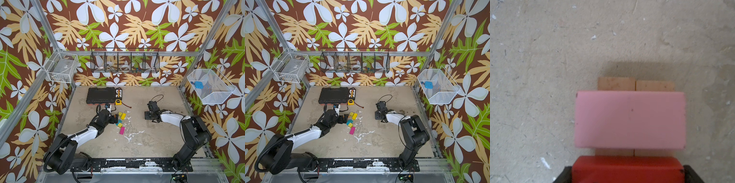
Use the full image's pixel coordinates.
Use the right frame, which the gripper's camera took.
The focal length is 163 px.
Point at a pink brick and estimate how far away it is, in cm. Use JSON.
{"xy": [629, 119], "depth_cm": 8.8}
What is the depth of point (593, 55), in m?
0.121
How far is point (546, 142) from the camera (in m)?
0.117
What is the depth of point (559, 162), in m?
0.116
